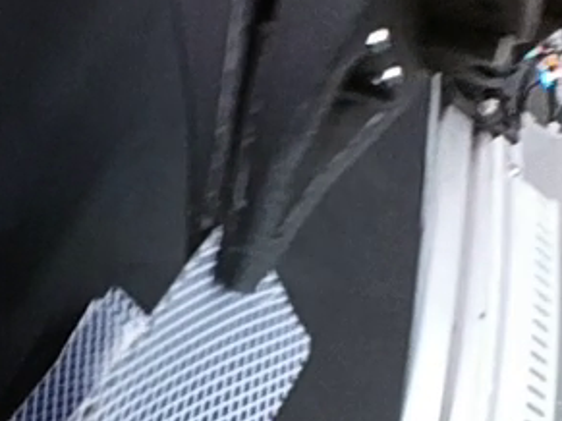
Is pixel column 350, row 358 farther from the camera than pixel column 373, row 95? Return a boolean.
True
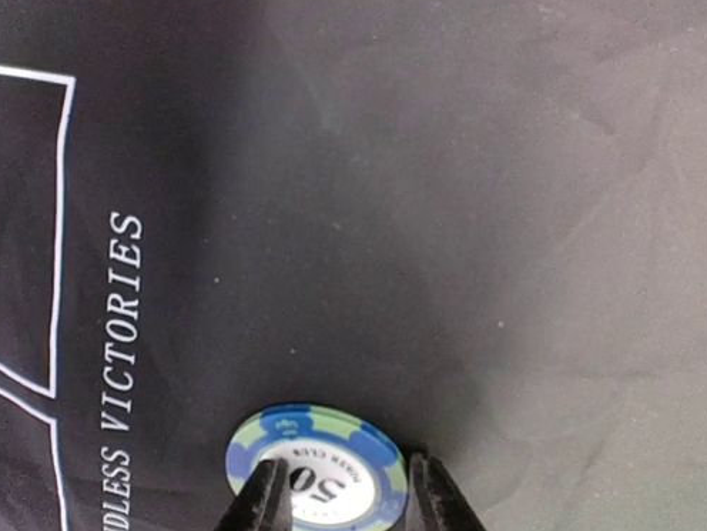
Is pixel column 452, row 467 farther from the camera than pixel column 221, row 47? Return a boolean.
True
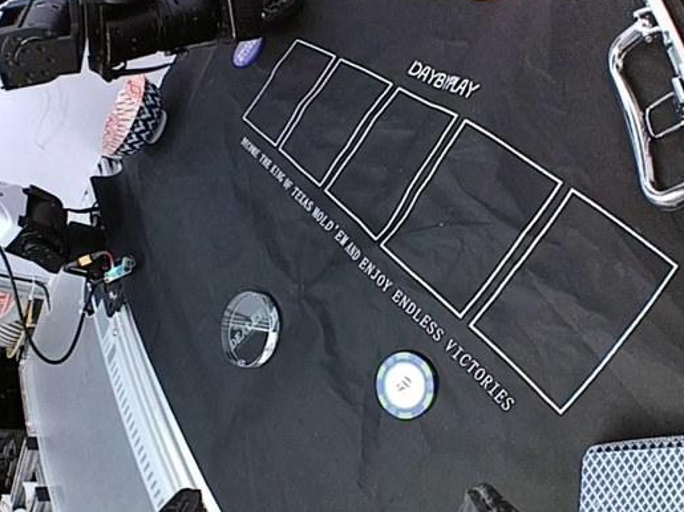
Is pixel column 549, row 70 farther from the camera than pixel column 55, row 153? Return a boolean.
False
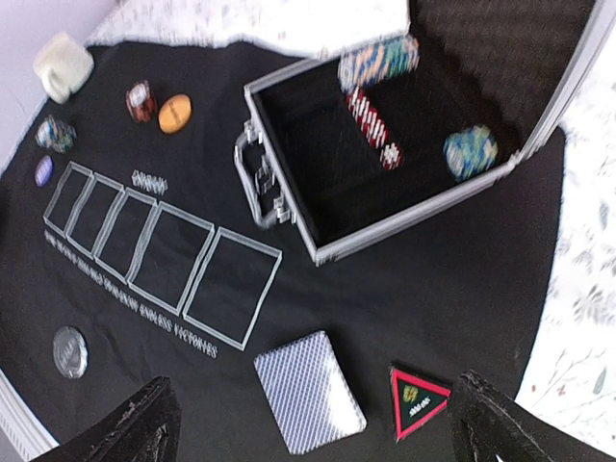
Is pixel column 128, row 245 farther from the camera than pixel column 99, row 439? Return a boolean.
True
